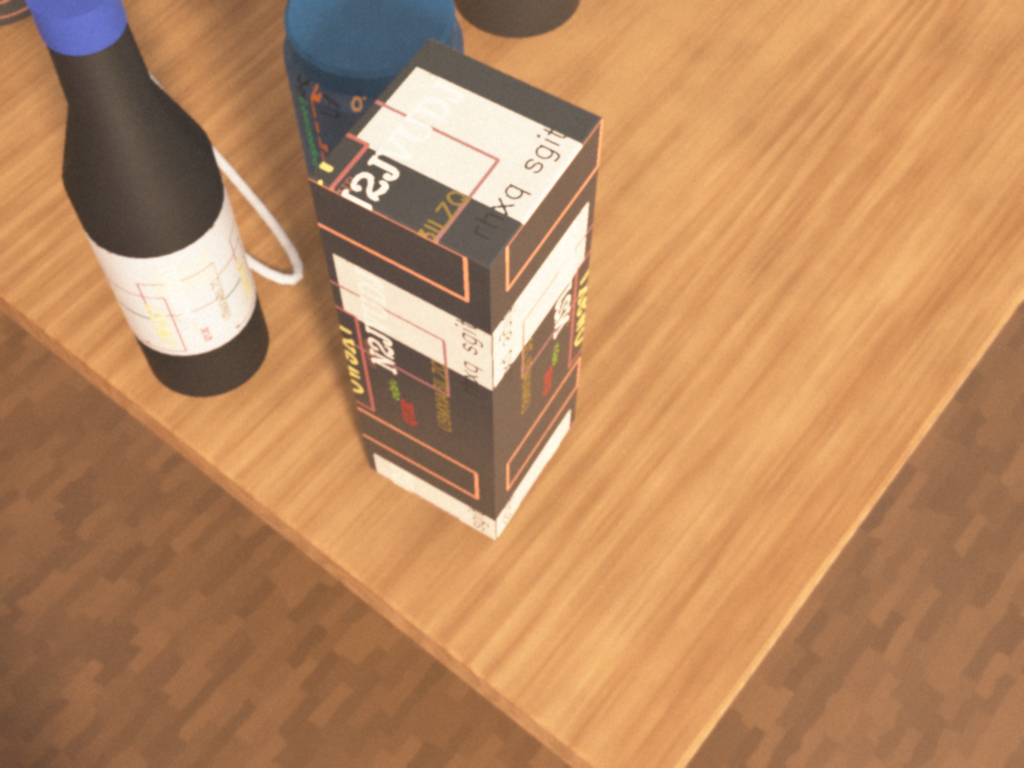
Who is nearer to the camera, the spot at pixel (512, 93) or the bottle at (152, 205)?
The spot at pixel (512, 93).
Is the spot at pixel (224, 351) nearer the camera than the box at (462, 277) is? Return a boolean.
False
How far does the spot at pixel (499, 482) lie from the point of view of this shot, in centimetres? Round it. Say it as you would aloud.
Fifty-four centimetres.
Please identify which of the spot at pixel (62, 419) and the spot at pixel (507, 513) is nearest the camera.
The spot at pixel (507, 513).
